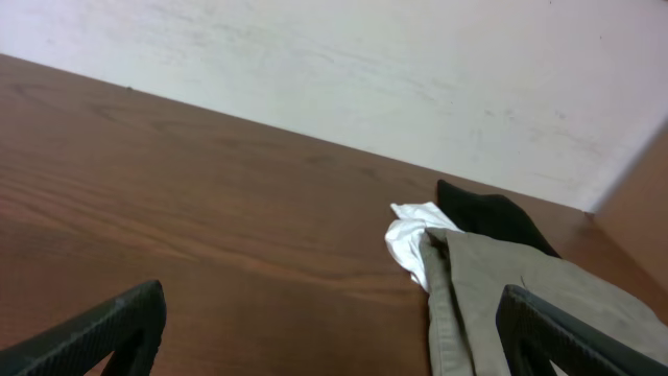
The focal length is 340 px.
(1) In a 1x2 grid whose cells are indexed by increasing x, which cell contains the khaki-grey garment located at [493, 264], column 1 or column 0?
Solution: column 1
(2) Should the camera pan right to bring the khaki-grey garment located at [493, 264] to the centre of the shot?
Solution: yes
